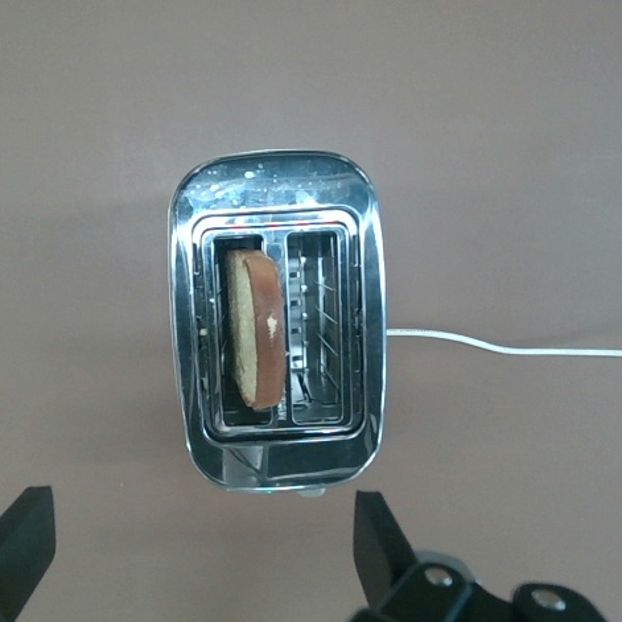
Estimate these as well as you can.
camera to the toaster distance pls
Use cm.
Answer: 35.4 cm
How broad is the toaster? Use cm.
Answer: 15.3 cm
Tell me how long the toaster is, end to end. Use cm.
Answer: 24.6 cm
I want to know how far the bread at 256,300 is from the toaster at 303,207. Use cm.
Answer: 8.4 cm
